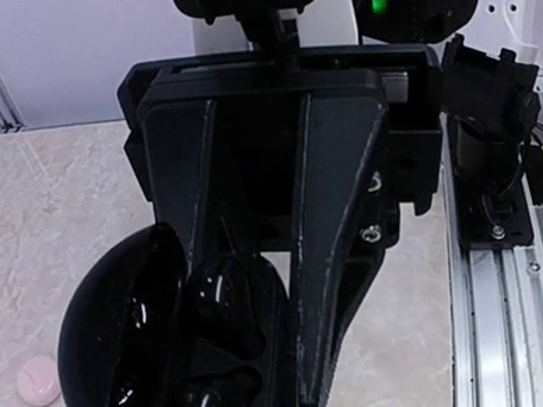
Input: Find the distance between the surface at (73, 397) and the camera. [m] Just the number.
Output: 0.077
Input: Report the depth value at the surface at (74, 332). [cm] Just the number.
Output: 8.2
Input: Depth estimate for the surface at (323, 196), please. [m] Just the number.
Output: 0.110
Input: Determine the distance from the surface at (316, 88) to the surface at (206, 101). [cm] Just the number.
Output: 3.0
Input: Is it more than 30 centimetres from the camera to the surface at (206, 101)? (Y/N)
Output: N.
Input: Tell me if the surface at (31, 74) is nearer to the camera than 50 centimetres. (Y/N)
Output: N.
